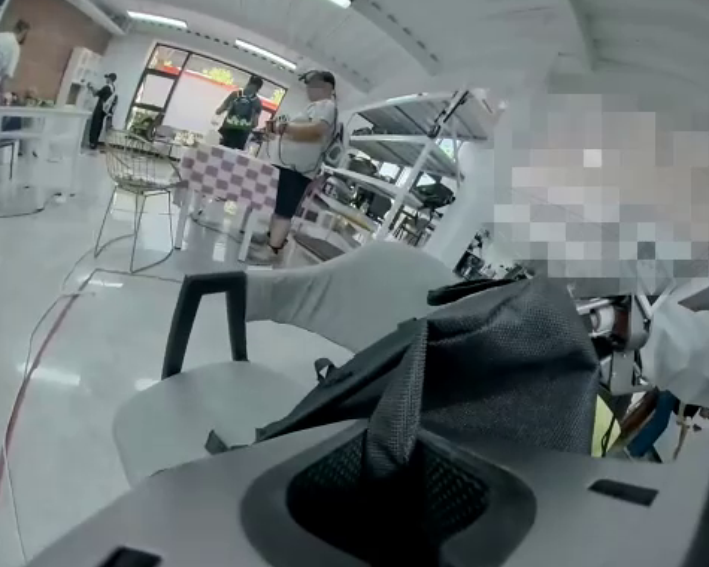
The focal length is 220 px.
Query: Please tell me whether pixel 345,293 or pixel 267,249 is farther from the camera.
Result: pixel 267,249
Query: Please tell me whether pixel 336,308 or pixel 466,133 is farther from the camera.
Result: pixel 466,133
Query: Please tell me whether pixel 354,163 or pixel 373,293 is farther from the camera.
Result: pixel 354,163
Query: What's the distance to pixel 282,342 from the camera position, in millimeters?
Result: 602
Query: Taking depth into account, what's the distance between pixel 267,249 and pixel 373,293, in millimeters?
Result: 1842
Query: Please give distance of pixel 345,293 from pixel 336,308. [millimeters]
Result: 39
